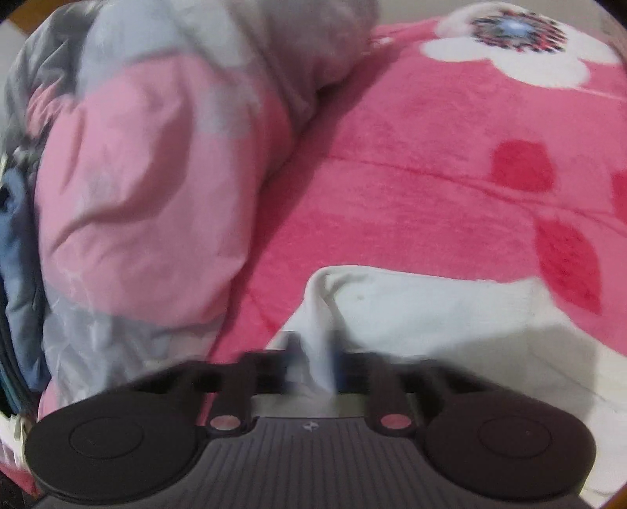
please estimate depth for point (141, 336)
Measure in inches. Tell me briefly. The image puts point (141, 336) at a depth of 7.0 in.
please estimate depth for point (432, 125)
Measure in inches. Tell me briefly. The image puts point (432, 125) at a depth of 7.8 in.
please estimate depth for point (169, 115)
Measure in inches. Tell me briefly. The image puts point (169, 115) at a depth of 6.6 in.
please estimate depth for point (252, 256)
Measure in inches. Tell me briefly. The image puts point (252, 256) at a depth of 9.5 in.
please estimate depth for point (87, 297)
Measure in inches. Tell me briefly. The image puts point (87, 297) at a depth of 6.6 in.
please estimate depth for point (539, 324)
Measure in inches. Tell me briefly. The image puts point (539, 324) at a depth of 4.0 in.
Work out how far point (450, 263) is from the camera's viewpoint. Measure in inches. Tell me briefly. The depth of point (450, 263) is 5.9 in.
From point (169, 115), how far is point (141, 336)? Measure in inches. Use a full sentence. Point (141, 336) lies at a distance from point (169, 115) of about 6.2 in.
